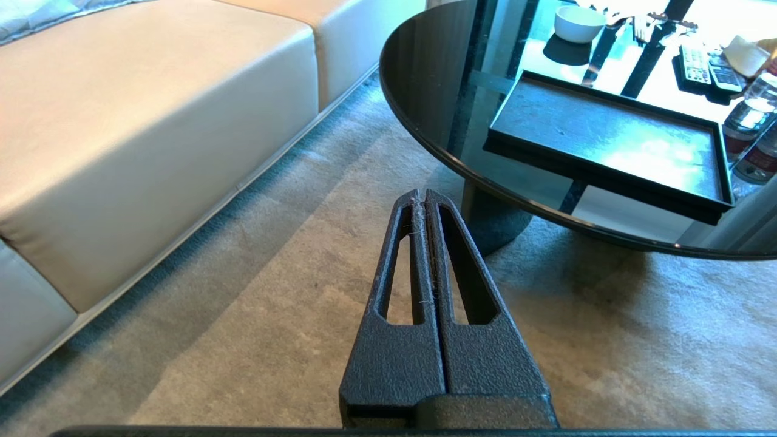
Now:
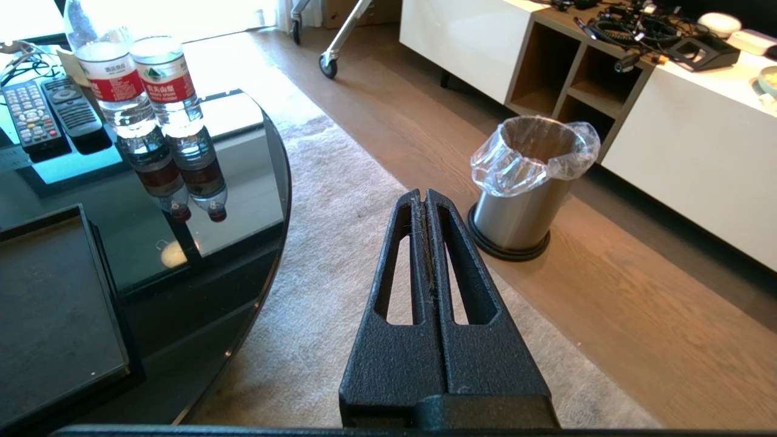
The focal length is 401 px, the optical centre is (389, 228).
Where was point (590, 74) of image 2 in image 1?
out of view
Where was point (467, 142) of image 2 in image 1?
hidden
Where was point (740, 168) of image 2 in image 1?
out of view
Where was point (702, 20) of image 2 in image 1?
out of view
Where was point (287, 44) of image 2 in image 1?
hidden
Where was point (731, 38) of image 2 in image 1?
out of view
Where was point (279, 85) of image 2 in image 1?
hidden
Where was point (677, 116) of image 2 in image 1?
out of view
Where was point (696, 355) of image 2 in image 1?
out of view
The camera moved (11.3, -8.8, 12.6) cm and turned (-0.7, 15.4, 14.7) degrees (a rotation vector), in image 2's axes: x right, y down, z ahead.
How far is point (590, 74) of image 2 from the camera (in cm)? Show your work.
Same point in image 1: out of view, so can't triangulate
Depth by eye ~ 115.4 cm
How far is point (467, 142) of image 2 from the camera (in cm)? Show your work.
Same point in image 1: hidden, so can't triangulate
Depth by eye ~ 141.4 cm
